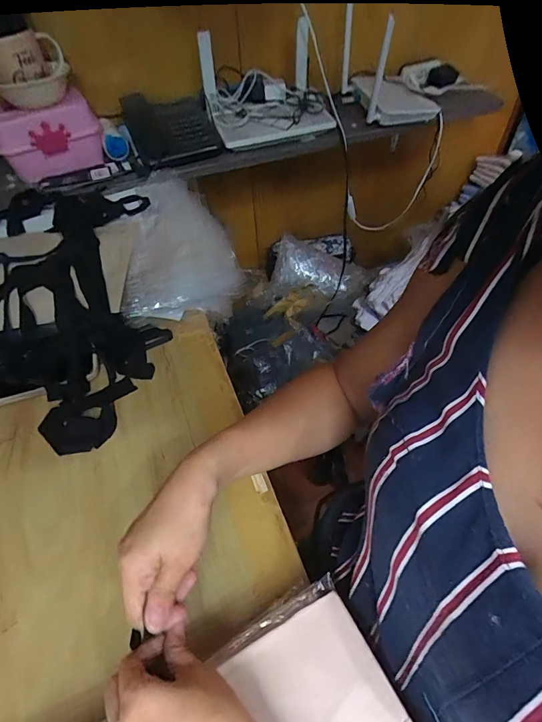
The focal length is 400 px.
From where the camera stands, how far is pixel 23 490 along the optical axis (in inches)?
17.09

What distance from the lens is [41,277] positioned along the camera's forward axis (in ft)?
1.793

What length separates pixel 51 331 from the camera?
51.1cm

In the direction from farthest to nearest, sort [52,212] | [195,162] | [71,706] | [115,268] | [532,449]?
[195,162], [52,212], [115,268], [71,706], [532,449]

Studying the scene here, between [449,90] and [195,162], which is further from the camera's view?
[449,90]

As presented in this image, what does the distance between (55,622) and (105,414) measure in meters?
0.212

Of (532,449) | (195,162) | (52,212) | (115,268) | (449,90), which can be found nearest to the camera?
(532,449)

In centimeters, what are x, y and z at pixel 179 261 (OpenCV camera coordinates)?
(-12.9, -13.9, 55.7)

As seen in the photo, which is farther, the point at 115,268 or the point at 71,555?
the point at 115,268

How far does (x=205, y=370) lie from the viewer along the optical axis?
1.724 ft

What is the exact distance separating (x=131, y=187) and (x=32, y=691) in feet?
2.204

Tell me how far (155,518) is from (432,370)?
0.205m

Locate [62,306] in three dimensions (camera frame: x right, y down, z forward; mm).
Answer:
(-276, -72, 525)

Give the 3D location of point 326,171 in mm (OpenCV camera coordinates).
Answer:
(146, -502, 1047)

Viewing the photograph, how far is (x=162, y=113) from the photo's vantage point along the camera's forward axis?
0.769 meters

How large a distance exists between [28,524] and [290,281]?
75.8 cm

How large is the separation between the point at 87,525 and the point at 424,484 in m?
0.354

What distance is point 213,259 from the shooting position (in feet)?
1.922

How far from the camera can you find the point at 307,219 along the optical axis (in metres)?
1.103

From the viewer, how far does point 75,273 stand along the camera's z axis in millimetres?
544

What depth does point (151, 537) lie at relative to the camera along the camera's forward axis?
0.862 ft

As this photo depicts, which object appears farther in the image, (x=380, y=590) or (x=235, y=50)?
(x=235, y=50)

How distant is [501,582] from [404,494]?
62 millimetres
